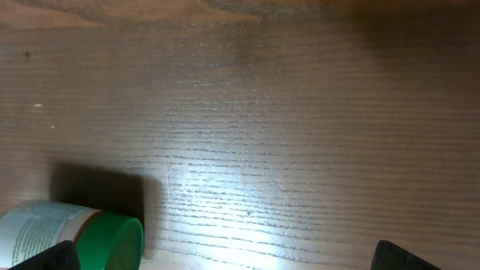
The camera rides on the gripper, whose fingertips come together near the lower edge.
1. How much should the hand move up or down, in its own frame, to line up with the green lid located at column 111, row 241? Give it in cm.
down by 5.1 cm
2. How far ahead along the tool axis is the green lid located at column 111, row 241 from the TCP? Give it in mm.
73 mm
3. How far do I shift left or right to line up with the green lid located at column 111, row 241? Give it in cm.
left by 7.0 cm
